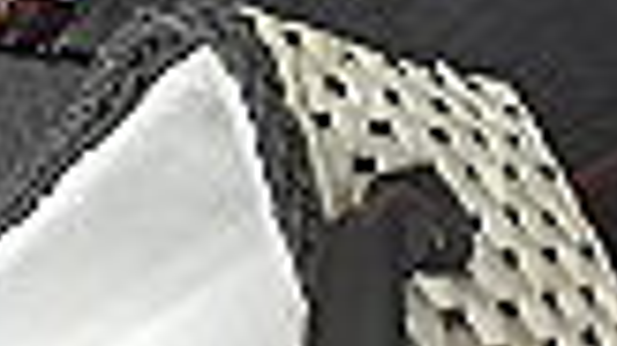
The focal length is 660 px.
Where along the depth axis is the point at column 530, row 94, counting from the camera? Reply in plain English. Answer: The camera is 75.5 cm from the point at column 530, row 94.
Give me the depth of the point at column 522, row 48. Reply in plain English. Answer: Estimated at 75.7 cm.
Measure how far the point at column 485, row 56 and the point at column 402, row 3 are from each other. Reply in plain English. Answer: Just about 13.1 cm.
Depth to the point at column 402, row 3, please. Reply in plain English. Answer: Its depth is about 84.8 cm.
Distance from camera to the point at column 485, row 56: does it exceed 40 cm? Return a boolean. Answer: True
In this picture, how far from the camera is the point at column 613, row 71? Reply in plain English. Answer: It's about 70.5 cm away.
